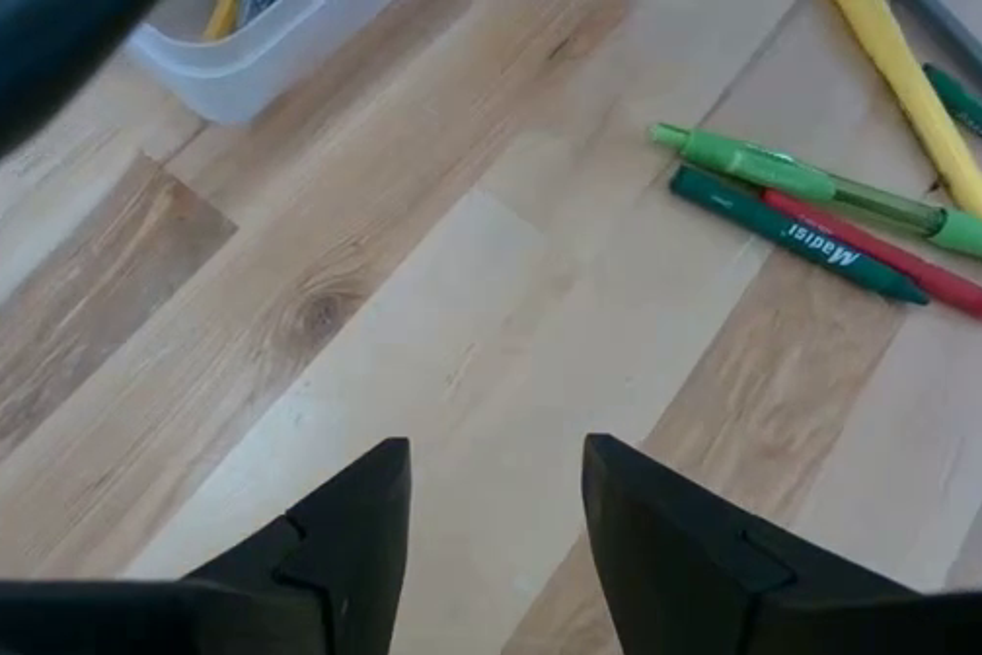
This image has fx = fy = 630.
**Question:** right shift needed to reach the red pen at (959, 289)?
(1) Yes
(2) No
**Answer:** 1

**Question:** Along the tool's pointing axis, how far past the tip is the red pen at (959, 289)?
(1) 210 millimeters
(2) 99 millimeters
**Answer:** 2

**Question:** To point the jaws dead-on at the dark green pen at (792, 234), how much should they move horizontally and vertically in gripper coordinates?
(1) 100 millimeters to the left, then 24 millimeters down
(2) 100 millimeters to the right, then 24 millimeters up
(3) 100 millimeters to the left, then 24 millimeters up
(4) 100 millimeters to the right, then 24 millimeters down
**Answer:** 2

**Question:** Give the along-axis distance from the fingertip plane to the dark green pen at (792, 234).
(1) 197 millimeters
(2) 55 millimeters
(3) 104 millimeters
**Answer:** 3

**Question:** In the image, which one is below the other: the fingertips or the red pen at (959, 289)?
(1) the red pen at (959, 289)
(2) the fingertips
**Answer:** 2

